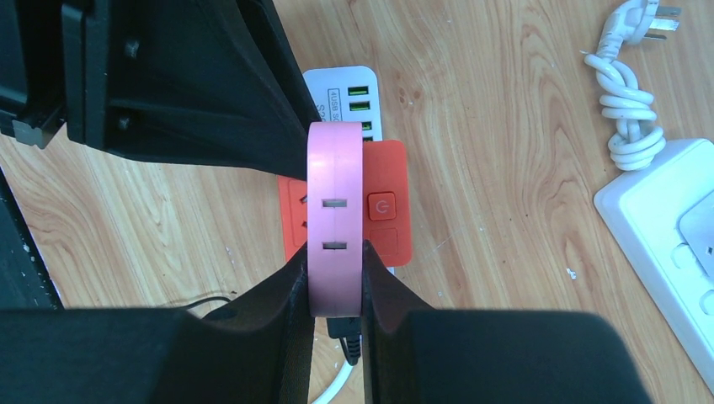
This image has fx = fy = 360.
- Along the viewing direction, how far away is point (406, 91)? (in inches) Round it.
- I'd say 10 inches.
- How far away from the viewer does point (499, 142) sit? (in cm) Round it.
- Depth: 26 centimeters.
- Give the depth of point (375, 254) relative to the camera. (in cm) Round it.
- Looks like 12 centimeters.
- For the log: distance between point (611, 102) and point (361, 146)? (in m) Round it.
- Roughly 0.23 meters in a straight line.
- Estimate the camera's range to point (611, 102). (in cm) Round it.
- Maybe 25 centimeters.
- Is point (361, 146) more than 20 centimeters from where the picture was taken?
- No.
